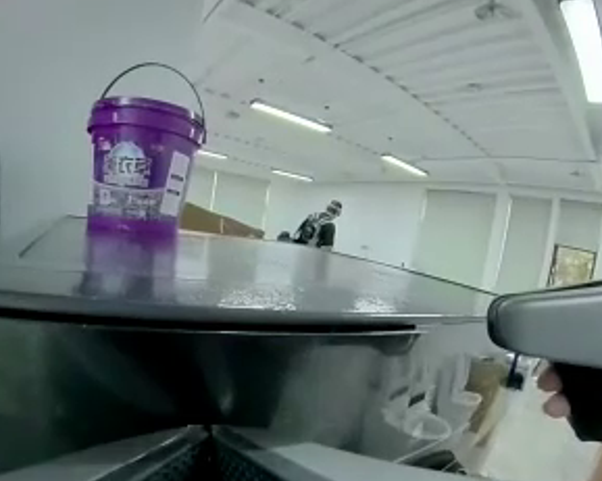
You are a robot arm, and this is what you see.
Prompt: Estimate the distance between the camera and the spot at (251, 84). Measure in metres. Just the number.
Response: 3.61

Prompt: At what distance from the camera does the spot at (365, 98) appear? Measure in metres. Just the number.
Response: 3.67

Prompt: Say the depth of the spot at (253, 28). Measure in metres. Just the number.
Response: 2.34

Prompt: depth of the spot at (290, 411)
Measure in metres. Just the number.
Response: 0.12

Prompt: How much further from the lens than the spot at (40, 146) is the spot at (417, 40)? Measure in metres. Just the number.
Response: 1.44

Prompt: The spot at (365, 98) to the spot at (253, 28), how far? Measure in metres. Just the number.
Response: 1.73

